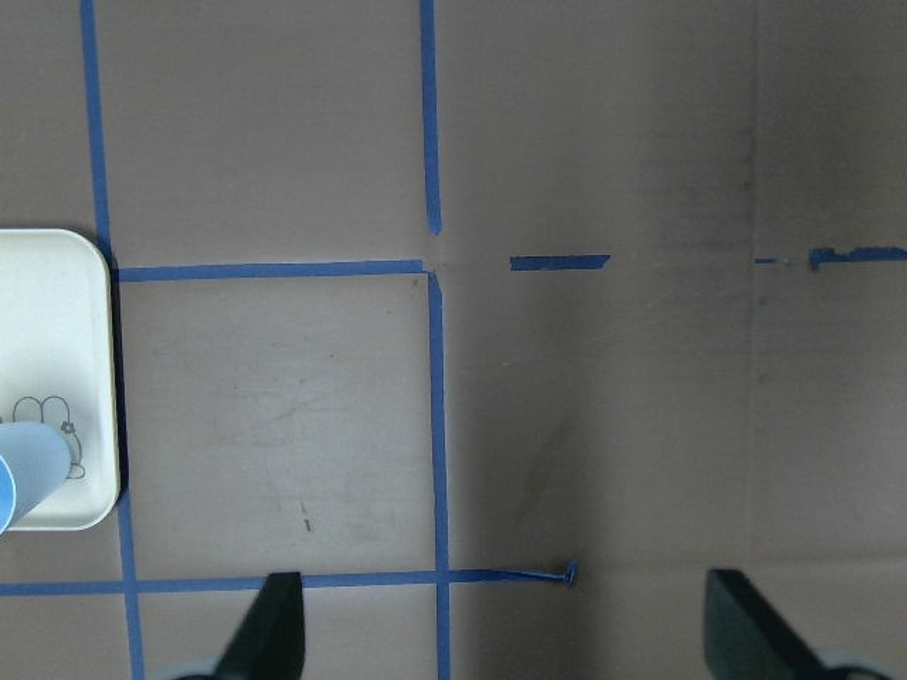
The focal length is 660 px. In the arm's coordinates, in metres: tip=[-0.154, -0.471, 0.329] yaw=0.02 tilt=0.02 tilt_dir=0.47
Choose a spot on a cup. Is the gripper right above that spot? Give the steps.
Cup: at (33, 446)
Where the gripper would land: (467, 375)
Gap right in the picture ≈ -0.300 m
Gap up in the picture ≈ -0.037 m
Picture right, in the arm's axes = (cos(yaw), sin(yaw)) = (cos(0.02), sin(0.02)) = (1.000, 0.020)
Picture up, in the arm's axes = (-sin(yaw), cos(yaw)) = (-0.020, 1.000)
Move = gap right * picture right + gap up * picture up = -0.300 * (1.000, 0.020) + (-0.037) * (-0.020, 1.000) = (-0.299, -0.043) m
New position = tip + move = (-0.154, -0.471) + (-0.299, -0.043) = (-0.453, -0.514) m
Length of the move = sqrt((-0.299)^2 + (-0.043)^2) = 0.302 m
Lined up (within 0.02 m)? 0.302 >= 0.02, so no
